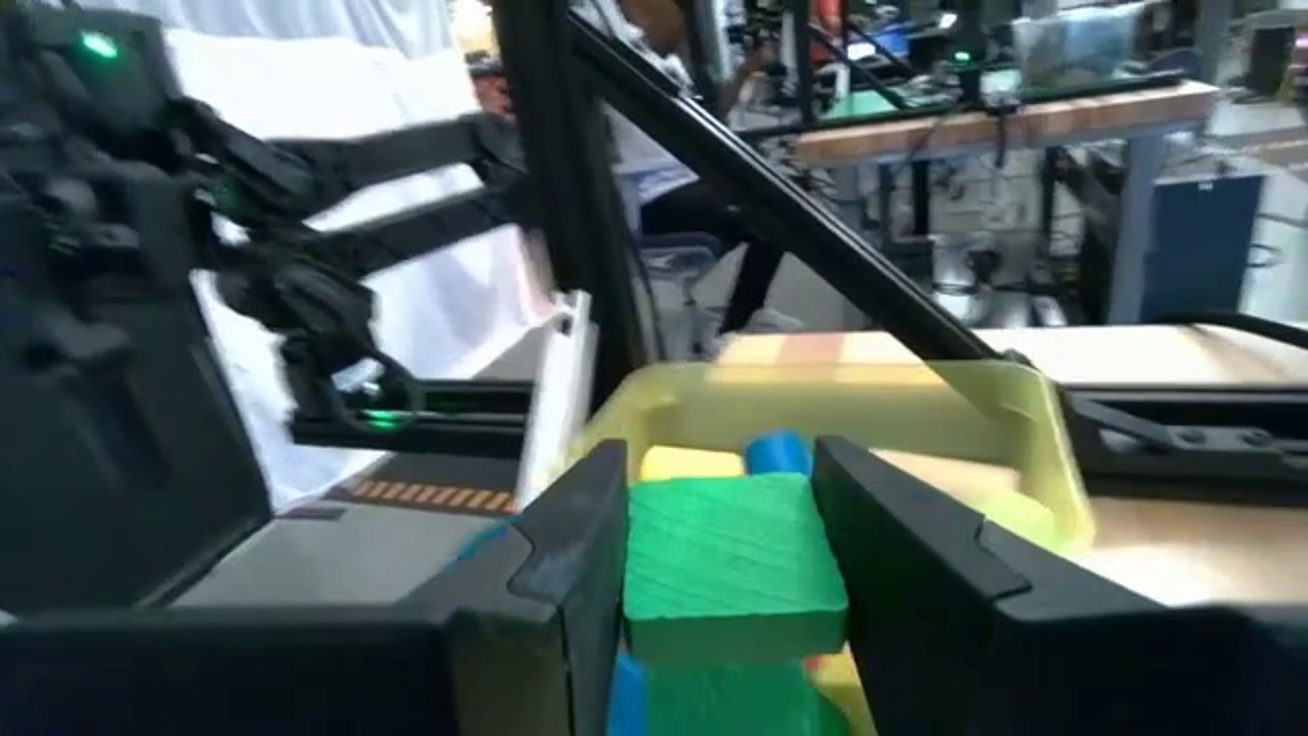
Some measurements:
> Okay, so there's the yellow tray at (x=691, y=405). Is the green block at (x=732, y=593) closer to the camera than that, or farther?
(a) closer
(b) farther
(a)
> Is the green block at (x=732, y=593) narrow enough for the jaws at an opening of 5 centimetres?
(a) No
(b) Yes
(b)
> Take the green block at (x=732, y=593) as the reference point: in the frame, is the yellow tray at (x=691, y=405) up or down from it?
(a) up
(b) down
(a)
